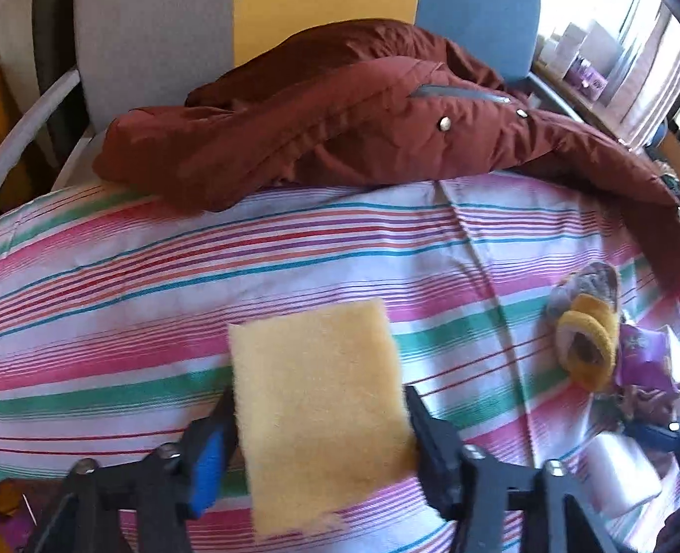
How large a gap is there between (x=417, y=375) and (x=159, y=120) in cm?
18.9

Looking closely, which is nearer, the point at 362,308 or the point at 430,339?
the point at 362,308

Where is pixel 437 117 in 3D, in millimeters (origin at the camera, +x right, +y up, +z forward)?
(58, 95, 157)

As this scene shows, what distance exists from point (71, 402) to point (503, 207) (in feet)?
1.026

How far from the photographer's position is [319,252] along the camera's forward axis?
161 mm

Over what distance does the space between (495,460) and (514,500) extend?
14 millimetres

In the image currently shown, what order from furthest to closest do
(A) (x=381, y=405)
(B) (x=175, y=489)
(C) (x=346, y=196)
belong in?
(C) (x=346, y=196) → (A) (x=381, y=405) → (B) (x=175, y=489)

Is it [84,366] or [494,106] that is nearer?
[84,366]

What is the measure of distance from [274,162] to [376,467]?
13.9 centimetres

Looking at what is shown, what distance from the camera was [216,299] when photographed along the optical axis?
0.139 m

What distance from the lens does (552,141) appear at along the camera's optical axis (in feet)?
0.695

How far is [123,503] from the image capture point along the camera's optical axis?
0.047 m

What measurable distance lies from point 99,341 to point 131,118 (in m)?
0.131

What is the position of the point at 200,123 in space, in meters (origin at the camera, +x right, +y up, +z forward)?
(-0.064, 0.075, 0.121)

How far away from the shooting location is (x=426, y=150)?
169mm

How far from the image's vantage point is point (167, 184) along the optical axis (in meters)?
0.145

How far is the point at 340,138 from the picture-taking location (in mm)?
145

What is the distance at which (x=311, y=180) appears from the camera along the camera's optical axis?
167mm

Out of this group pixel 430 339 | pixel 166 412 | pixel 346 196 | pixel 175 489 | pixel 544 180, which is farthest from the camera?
pixel 544 180

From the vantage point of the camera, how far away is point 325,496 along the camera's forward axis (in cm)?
7.3

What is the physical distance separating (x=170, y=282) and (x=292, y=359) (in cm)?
8.9

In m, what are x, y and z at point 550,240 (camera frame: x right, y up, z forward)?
(0.176, 0.034, 0.209)

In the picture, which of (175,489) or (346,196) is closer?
(175,489)
